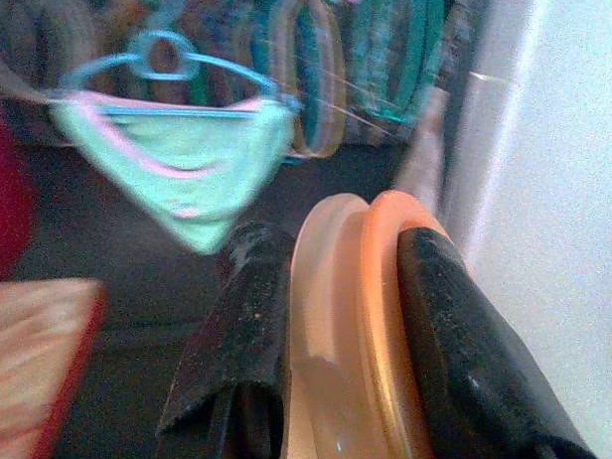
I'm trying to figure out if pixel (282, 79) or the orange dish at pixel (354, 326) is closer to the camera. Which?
Closer: the orange dish at pixel (354, 326)
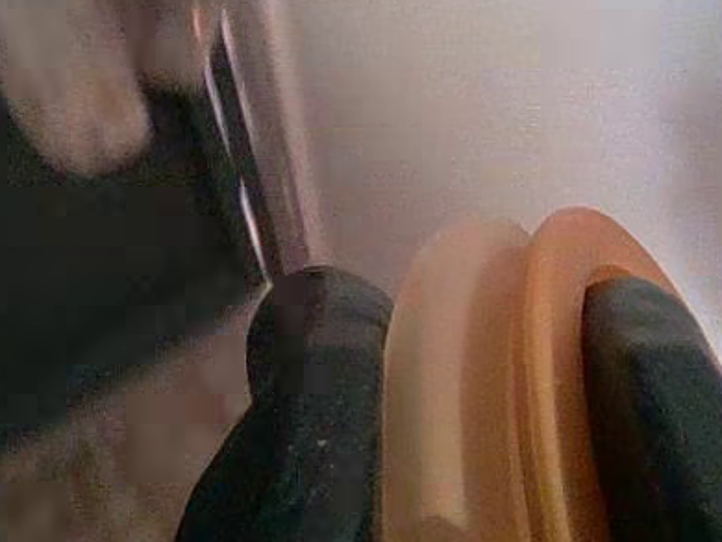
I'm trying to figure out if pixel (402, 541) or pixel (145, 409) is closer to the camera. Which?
Closer: pixel (402, 541)
